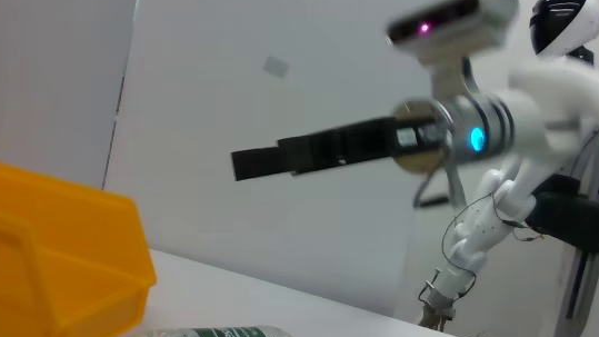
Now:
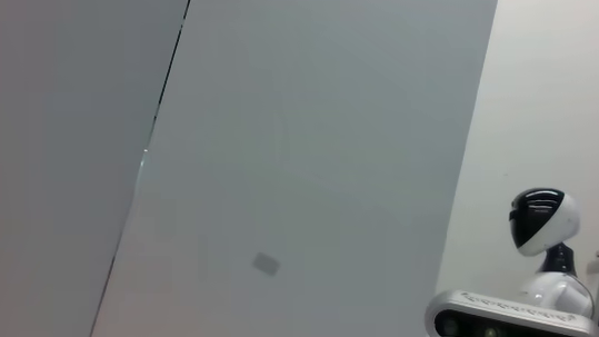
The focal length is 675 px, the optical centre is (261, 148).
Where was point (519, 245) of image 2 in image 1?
[538, 51]
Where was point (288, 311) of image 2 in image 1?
[299, 112]
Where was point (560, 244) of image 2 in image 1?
[581, 47]
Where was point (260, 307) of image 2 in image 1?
[272, 109]
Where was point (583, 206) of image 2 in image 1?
out of view
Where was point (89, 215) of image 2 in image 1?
[93, 25]
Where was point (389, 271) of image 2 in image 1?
[399, 66]
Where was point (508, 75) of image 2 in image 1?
out of view
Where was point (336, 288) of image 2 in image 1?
[346, 86]
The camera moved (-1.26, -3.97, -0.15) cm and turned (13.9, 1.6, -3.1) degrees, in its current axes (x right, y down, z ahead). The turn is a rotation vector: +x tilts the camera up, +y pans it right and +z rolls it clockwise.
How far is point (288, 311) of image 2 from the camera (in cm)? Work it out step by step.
In image 1: (299, 112)
Lens distortion: small
With the camera's turn undone = (299, 112) rotated by (-13.9, -1.6, 3.1) degrees = (278, 279)
Disparity in y = 279 - 311 = -32 px
Pixels from centre = 279 - 148 = 131 px
Depth = (focal length · move down - pixels from centre · move ahead) / disparity = (675 · (-3.97) - 131 · (-0.15)) / (-32) = (-2679.75 - (-19.65)) / (-32) = -2660.1 / (-32) = 83.1 cm
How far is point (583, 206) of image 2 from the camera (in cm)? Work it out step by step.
In image 1: out of view, so can't triangulate
Depth ≈ 275.6 cm
